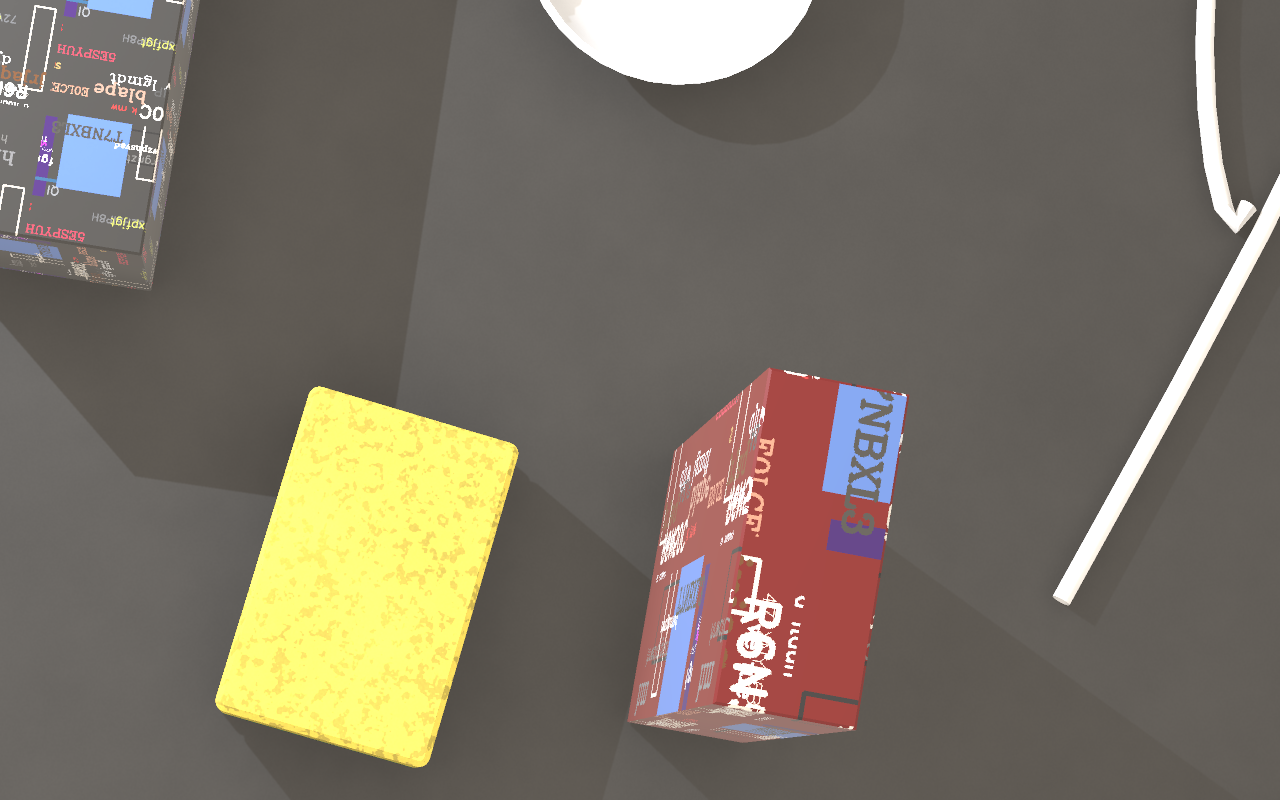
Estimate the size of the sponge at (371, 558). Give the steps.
Physical span ≈ 11.2 cm
Edge pixels: (319, 740), (414, 414)
Span in pixels = √((414 − 319)² + (740 − 414)²) = 340 px
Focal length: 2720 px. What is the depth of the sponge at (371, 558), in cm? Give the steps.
Distance = focal length × physical span / span in pixels = 2720 × 11.2 / 340 = 89.6 cm
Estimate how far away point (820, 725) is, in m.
0.758
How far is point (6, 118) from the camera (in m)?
0.872
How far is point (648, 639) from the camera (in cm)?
91.9
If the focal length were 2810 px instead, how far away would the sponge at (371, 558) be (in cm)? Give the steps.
Distance = focal length × physical span / span in pixels = 2810 × 11.2 / 340 = 92.6 cm
